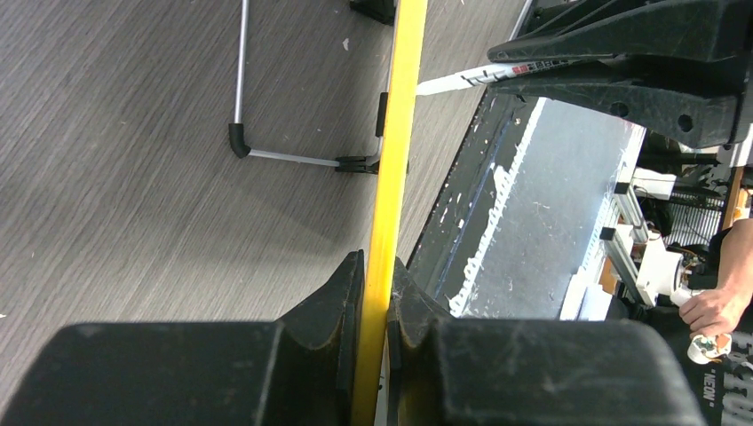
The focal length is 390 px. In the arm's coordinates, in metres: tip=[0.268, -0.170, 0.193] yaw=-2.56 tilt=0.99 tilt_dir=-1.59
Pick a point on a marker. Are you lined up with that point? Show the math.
Marker: at (493, 73)
Spot straight below the gripper: (216, 218)
Offset right in the picture ≈ 0.112 m
Offset up in the picture ≈ 0.093 m
Picture right, in the arm's axes = (cos(yaw), sin(yaw)) = (cos(-2.56), sin(-2.56)) = (-0.836, -0.549)
Picture up, in the arm's axes = (-sin(yaw), cos(yaw)) = (0.549, -0.836)
Move = offset right × picture right + offset up × picture up = 0.112 × (-0.836, -0.549) + 0.093 × (0.549, -0.836) = (-0.043, -0.139) m
Goal = tip + move = (0.268, -0.170) + (-0.043, -0.139) = (0.225, -0.309) m
Length of the move = √((-0.043)² + (-0.139)²) = 0.145 m
Lined up (within 0.02 m)? 0.145 ≥ 0.02, so no
